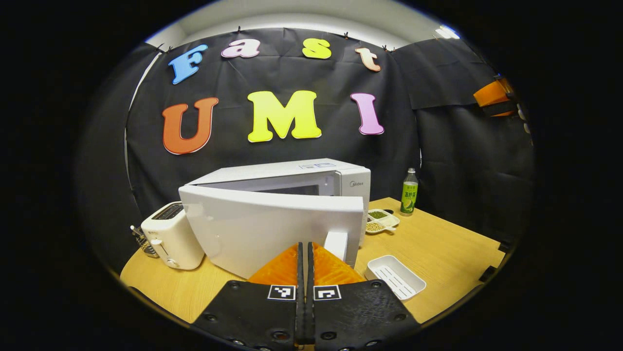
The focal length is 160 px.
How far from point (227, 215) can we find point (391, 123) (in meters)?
0.941

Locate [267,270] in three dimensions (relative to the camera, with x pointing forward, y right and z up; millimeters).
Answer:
(92, -30, -76)

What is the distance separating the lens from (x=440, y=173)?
2.256ft

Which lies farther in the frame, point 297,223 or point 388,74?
point 388,74

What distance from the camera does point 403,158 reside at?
0.811 metres

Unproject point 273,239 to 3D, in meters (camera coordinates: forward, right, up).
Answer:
(0.168, -0.043, -0.082)

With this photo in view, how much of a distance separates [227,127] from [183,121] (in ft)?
0.772

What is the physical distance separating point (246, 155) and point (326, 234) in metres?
0.575

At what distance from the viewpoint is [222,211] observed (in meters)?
0.180

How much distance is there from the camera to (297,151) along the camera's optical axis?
0.690 m

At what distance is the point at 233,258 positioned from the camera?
217 mm

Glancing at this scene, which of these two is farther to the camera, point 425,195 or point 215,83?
point 425,195

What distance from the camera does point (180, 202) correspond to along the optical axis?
13.87 inches

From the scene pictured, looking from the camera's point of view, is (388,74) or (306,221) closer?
(306,221)

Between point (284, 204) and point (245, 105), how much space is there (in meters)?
0.650

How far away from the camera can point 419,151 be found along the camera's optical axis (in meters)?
0.826

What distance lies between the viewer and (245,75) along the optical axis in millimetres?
562
